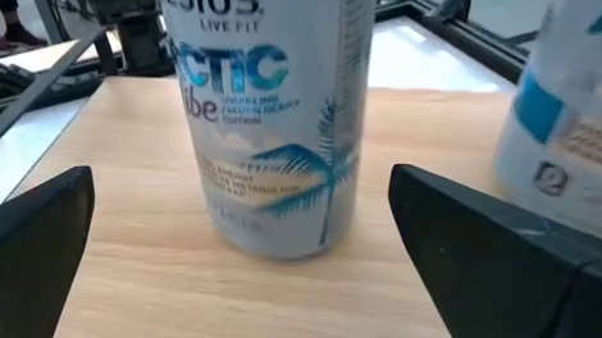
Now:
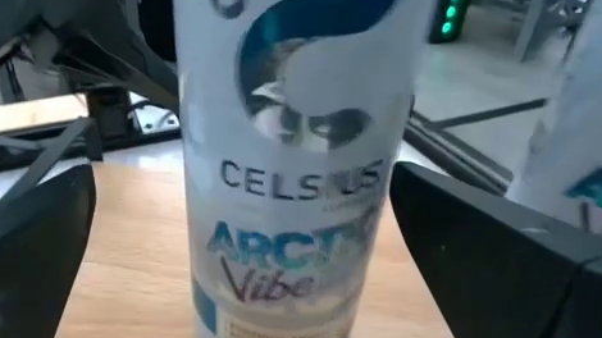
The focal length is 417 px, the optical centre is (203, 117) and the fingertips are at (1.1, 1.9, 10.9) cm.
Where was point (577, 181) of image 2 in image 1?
[598, 17]
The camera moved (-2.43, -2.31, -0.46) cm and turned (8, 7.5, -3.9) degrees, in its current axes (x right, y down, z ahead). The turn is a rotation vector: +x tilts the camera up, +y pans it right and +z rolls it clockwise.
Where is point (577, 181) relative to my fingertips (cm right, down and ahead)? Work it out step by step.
In image 1: (598, 17)
Lens distortion: small
Corrected for the turn = (598, 17) rotated by (-8, -7.5, 3.9) degrees = (503, 106)
Shift in y = 106 - 181 = -75 px
Pixels from centre = 106 - 117 = -11 px
Depth = (focal length · move down - pixels from centre · move ahead) / shift = (417 · (-2.31) - (-11) · (-0.46)) / (-75) = (-963.27 - 5.06) / (-75) = -968.33 / (-75) = 12.9 cm
Right of the camera = (x - centre x) · depth / focal length = (577 - 203) · 12.9 / 417 = 11.6 cm
Down from the camera = (y - centre y) · depth / focal length = (181 - 117) · 12.9 / 417 = 2.0 cm
Offset = (right, down, depth) - fingertips = (11.6, 2.0, 12.9) - (1.1, 1.9, 10.9) = (10.5, 0.1, 2.0) cm
Is that point where the fingertips would close? no
